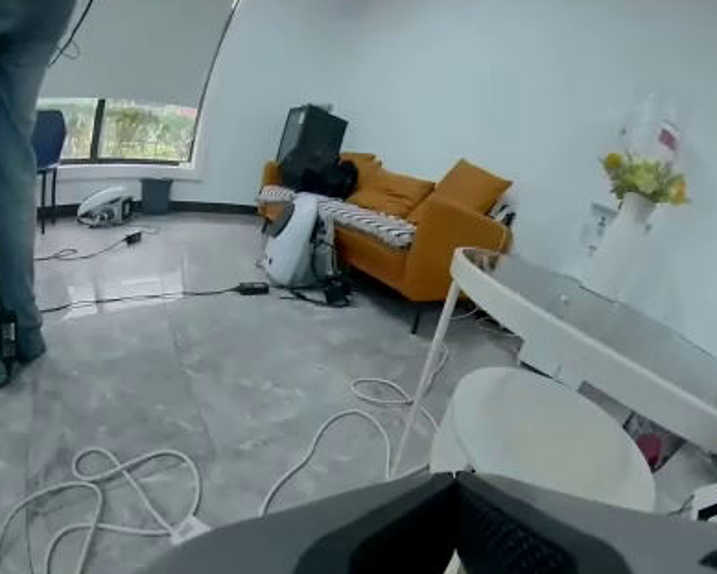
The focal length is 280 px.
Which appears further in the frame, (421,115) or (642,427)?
(421,115)

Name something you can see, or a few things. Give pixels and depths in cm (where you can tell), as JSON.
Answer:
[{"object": "orange sofa", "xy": [411, 215], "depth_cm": 155.4}, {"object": "round table", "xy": [649, 360]}, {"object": "white round seat", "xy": [540, 432], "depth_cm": 41.7}, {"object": "grey polished stone floor", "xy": [131, 394]}]

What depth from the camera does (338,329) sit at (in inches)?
41.24

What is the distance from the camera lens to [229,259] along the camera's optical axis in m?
1.57

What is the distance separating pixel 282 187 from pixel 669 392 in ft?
7.17

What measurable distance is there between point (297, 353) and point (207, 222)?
1.96m

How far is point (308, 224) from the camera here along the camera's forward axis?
1258 millimetres

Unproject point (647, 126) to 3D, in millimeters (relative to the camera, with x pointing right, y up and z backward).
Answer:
(992, 679, -625)

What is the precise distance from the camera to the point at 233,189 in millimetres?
2762

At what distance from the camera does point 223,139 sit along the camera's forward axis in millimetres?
2542

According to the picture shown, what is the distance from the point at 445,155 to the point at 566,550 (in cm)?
191.2

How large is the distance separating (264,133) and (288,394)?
2.75 m

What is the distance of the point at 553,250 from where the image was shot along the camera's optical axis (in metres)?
1.15

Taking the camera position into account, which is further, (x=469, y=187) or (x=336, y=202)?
(x=336, y=202)

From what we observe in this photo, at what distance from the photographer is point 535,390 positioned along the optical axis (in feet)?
1.70

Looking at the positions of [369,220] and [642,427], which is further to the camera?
[369,220]

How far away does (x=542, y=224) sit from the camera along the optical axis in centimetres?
119.5

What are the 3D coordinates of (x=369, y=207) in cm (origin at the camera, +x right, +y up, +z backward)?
(5.4, 47.4, -169.7)
